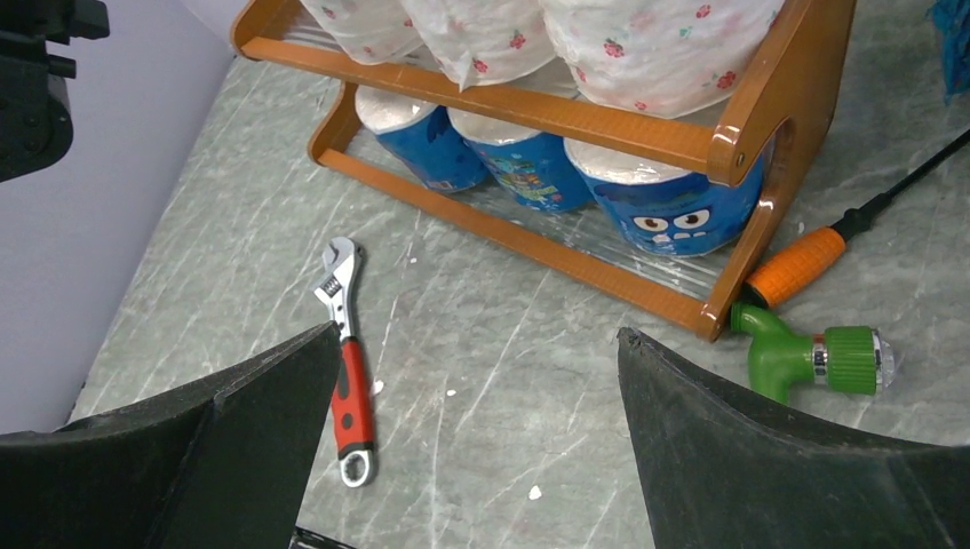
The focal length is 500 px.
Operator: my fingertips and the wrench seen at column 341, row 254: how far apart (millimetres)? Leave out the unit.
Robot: 404
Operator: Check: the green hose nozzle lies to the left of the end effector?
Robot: No
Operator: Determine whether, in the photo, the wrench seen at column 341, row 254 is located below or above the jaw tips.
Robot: Above
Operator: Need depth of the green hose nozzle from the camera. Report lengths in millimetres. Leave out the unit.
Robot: 275
